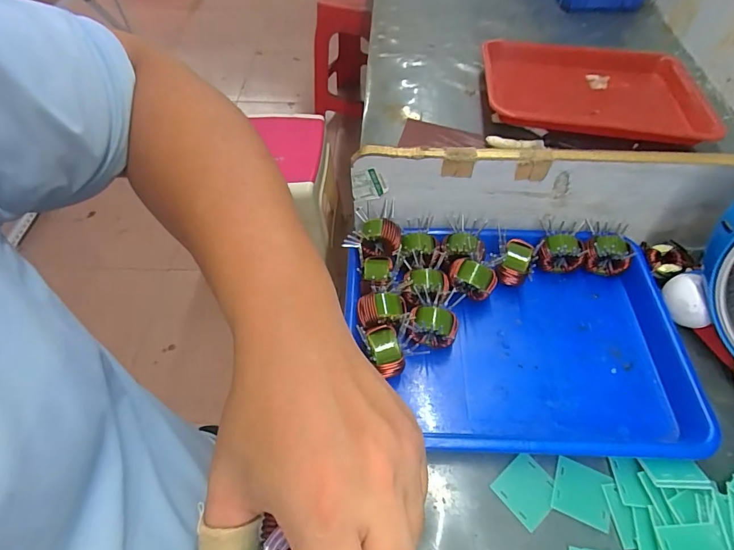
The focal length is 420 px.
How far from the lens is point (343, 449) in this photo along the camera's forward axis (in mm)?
168

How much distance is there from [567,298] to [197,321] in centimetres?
132.2

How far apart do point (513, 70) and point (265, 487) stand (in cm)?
79.2

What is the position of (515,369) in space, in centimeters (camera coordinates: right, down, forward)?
(14.9, 9.5, 42.2)

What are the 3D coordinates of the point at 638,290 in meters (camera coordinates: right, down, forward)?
(0.298, 0.017, 0.460)

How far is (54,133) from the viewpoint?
222 mm

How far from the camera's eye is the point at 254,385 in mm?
189

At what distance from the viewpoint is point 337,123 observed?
1.966 m

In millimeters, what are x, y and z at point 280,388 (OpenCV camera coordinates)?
(-38, 50, 184)

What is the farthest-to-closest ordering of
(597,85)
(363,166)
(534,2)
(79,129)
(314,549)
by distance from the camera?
(534,2), (597,85), (363,166), (79,129), (314,549)

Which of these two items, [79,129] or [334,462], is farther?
[79,129]

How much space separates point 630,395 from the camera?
40.6cm

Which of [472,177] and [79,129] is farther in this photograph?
[472,177]

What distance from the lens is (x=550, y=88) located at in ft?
2.421

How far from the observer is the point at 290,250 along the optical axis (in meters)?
0.227

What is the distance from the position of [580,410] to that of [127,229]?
167.3 cm

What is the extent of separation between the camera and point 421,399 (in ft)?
1.328

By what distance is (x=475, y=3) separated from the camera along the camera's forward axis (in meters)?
0.992

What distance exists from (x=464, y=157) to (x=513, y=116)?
9.44 inches

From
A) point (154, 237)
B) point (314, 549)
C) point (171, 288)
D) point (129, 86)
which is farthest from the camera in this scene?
point (154, 237)

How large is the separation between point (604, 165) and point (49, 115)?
46.1cm

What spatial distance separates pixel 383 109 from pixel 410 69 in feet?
0.414

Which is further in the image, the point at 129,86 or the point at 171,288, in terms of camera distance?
the point at 171,288
